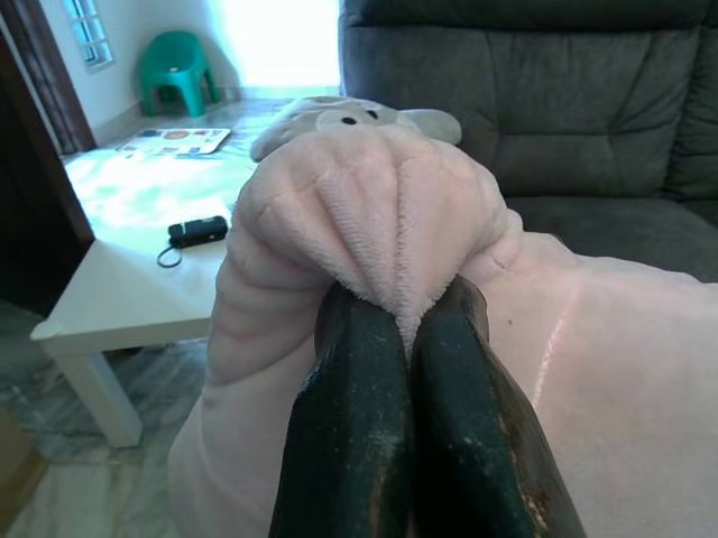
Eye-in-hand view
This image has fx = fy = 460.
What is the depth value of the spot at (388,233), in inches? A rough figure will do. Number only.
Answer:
3
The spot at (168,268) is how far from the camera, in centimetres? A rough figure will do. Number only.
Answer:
89
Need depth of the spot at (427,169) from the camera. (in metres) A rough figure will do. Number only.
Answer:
0.09
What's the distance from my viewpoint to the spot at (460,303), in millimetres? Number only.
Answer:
77
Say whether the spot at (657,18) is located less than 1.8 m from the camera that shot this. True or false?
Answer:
True.
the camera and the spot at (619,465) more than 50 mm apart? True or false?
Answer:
True.
